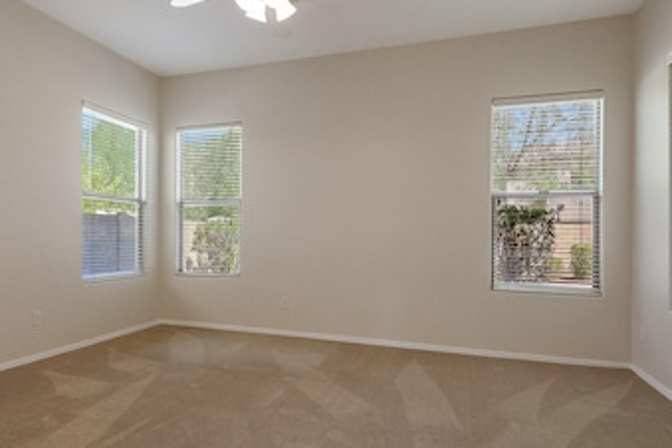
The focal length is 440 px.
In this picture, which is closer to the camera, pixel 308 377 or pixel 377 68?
pixel 308 377

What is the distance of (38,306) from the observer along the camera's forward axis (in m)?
3.40

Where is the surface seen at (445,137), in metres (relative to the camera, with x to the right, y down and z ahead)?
(0.95, -0.75, 3.95)

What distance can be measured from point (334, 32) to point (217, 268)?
262 centimetres

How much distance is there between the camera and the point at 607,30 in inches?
142

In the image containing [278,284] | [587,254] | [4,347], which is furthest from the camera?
[278,284]

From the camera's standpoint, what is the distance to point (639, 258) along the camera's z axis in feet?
11.1

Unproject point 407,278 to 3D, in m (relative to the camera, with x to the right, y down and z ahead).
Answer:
(0.63, 0.51, 4.00)

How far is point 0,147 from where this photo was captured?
122 inches

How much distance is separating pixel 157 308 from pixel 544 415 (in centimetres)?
391

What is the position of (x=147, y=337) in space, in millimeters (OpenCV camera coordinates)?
(-1855, 1122, 4148)

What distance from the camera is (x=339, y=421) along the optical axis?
241 centimetres

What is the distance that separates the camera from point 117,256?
4.33 meters

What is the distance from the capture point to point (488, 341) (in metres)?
3.79

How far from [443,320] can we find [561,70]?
2288 millimetres

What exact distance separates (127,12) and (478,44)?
2893 mm

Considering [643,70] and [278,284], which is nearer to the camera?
[643,70]

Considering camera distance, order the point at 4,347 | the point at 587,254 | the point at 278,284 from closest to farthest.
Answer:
the point at 4,347, the point at 587,254, the point at 278,284

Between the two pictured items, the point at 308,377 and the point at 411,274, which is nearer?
the point at 308,377

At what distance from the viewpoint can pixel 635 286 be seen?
3.43m

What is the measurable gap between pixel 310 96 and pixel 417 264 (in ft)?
6.36

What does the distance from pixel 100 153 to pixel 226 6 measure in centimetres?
188

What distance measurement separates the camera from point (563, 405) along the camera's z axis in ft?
8.93
